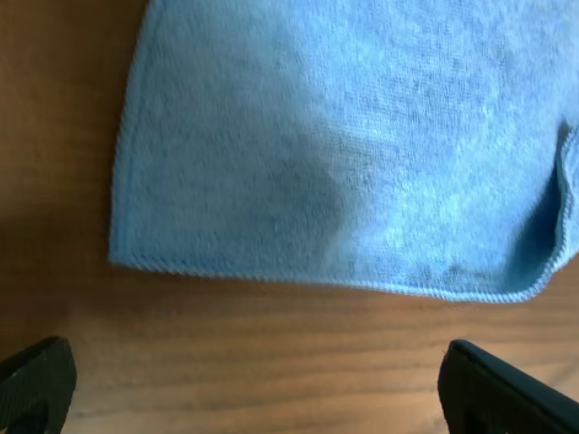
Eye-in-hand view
the depth at the surface at (155, 242)?
Answer:
The depth of the surface at (155, 242) is 119 millimetres.
For this image, determine the depth of the surface at (483, 284).
Answer:
Along the camera's viewing axis, the surface at (483, 284) is 201 millimetres out.
nearer the camera? the surface at (514, 267) or the surface at (146, 325)
Answer:
In the depth comparison of the surface at (514, 267) and the surface at (146, 325), the closer one is the surface at (146, 325).
